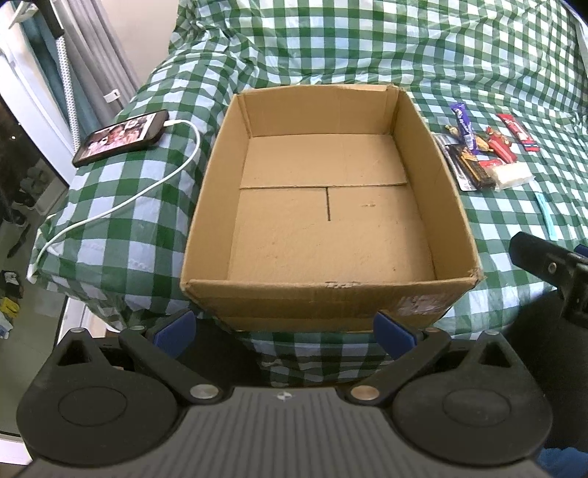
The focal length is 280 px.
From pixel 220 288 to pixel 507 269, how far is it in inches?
15.21

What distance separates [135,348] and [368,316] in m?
0.233

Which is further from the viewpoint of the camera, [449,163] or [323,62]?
[323,62]

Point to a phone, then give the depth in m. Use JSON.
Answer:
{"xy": [121, 138], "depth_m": 0.303}

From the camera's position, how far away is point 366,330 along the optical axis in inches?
11.88

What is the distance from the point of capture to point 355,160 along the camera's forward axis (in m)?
0.413

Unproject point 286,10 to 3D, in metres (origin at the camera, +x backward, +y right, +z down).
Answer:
(-0.467, 0.002, -0.554)

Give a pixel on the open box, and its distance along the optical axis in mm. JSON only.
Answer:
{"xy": [323, 206], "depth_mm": 373}

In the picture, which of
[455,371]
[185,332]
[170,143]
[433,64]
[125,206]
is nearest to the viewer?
[455,371]

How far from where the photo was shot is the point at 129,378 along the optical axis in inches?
2.25

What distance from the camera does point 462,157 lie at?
0.394 m

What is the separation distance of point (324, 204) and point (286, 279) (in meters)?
0.123

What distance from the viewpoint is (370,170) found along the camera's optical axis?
1.306 feet

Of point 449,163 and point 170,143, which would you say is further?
point 449,163

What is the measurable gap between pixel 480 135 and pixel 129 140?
0.652 meters

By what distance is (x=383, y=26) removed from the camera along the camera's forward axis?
463 millimetres

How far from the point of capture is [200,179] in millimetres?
387

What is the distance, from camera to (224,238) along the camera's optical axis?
1.099 feet

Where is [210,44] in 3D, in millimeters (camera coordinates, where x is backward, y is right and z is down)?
(-482, -172, -457)
